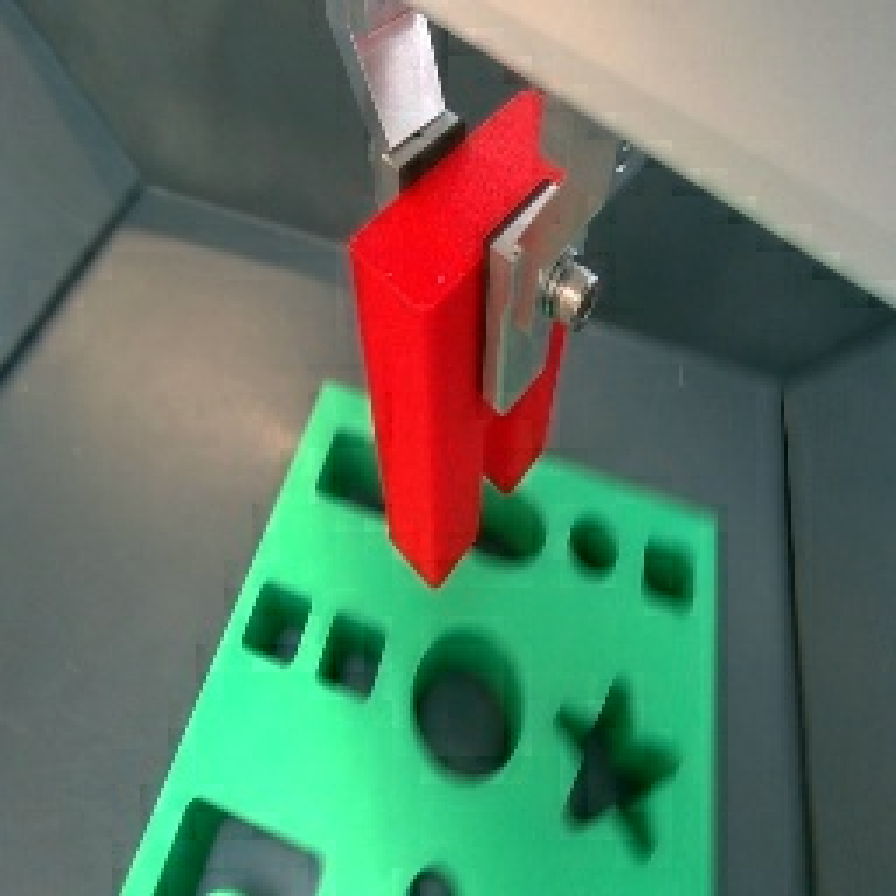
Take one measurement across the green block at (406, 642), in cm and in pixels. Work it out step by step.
True size ≈ 23.8 cm
Edges: (222, 642), (715, 642)
Size in pixels = 715 − 222 = 493 px
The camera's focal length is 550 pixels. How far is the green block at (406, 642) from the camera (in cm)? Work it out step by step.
Depth = focal length × true size / size in pixels = 550 × 23.8 / 493 = 26.6 cm
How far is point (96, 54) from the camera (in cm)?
40.9
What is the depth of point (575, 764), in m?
0.240
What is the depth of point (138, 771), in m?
0.275
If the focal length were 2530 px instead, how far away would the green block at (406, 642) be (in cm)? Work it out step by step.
Depth = focal length × true size / size in pixels = 2530 × 23.8 / 493 = 122.1 cm
